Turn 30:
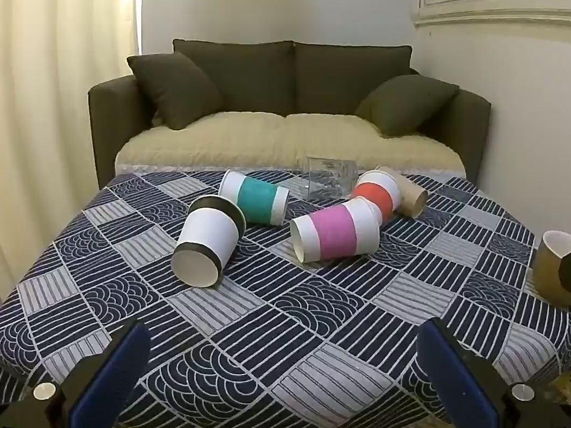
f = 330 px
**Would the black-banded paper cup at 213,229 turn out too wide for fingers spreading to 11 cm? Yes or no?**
no

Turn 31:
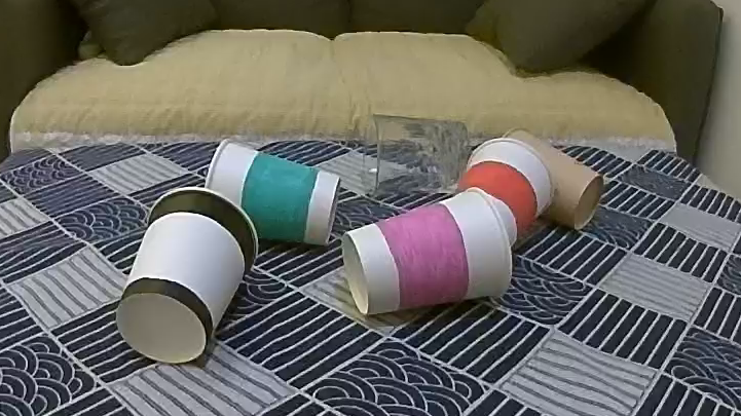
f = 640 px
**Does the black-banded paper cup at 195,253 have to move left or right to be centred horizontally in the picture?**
right

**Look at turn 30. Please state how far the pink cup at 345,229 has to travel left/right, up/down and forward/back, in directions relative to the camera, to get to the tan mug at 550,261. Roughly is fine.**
25 cm right, 4 cm down, 7 cm back

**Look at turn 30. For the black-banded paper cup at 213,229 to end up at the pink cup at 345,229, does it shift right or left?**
right

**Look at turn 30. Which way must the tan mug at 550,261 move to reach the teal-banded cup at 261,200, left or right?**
left

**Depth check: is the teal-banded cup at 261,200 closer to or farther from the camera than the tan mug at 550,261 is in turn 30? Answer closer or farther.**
farther

